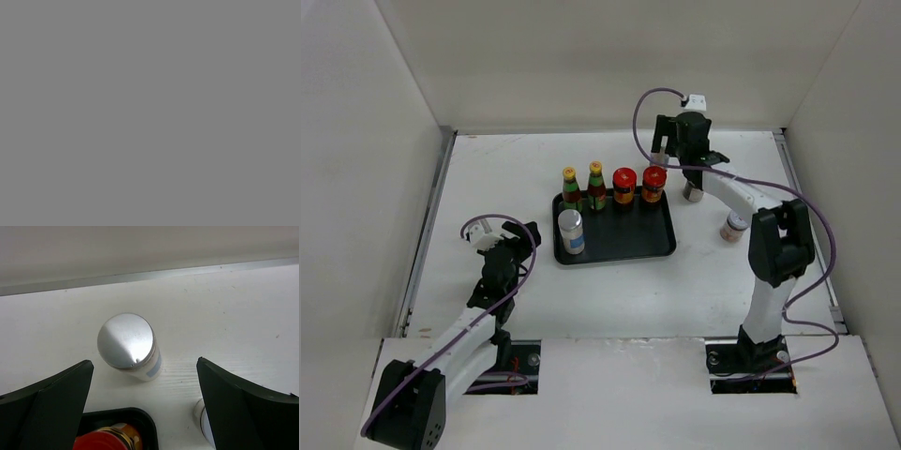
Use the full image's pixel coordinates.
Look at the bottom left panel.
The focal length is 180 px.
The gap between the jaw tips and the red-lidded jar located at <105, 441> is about 8.6 centimeters.
